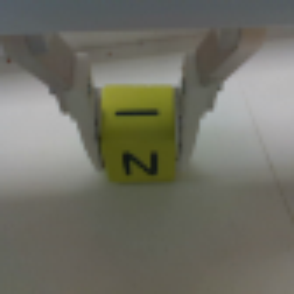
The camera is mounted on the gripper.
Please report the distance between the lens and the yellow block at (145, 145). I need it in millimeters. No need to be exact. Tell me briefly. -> About 170 millimetres.
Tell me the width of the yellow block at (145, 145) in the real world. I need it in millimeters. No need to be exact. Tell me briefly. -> About 33 millimetres, judging by the image.
